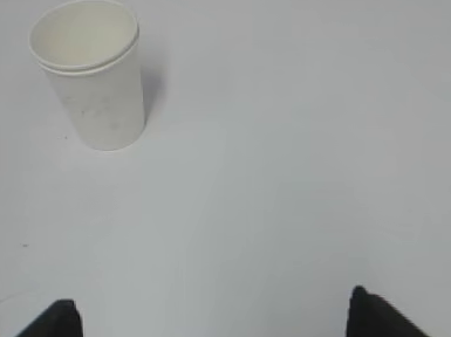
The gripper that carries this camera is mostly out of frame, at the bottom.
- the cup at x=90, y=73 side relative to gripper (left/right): left
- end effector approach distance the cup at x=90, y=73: 27 cm
